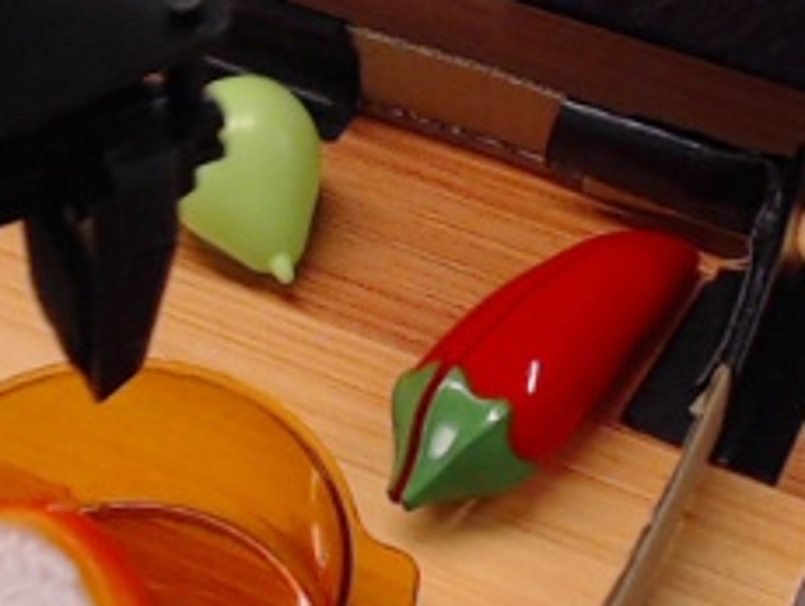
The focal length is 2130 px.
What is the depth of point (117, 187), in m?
0.299
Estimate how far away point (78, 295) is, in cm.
32.6
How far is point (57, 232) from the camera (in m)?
0.327
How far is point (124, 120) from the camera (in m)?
0.302
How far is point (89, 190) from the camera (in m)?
0.301
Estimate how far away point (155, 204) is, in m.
0.304
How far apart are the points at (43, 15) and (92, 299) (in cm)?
4.5
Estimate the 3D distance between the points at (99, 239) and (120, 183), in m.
0.010
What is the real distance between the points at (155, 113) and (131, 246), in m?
0.020
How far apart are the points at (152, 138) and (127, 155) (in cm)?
0.5
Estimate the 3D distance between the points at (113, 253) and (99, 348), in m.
0.023
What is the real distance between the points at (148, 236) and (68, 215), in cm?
1.5
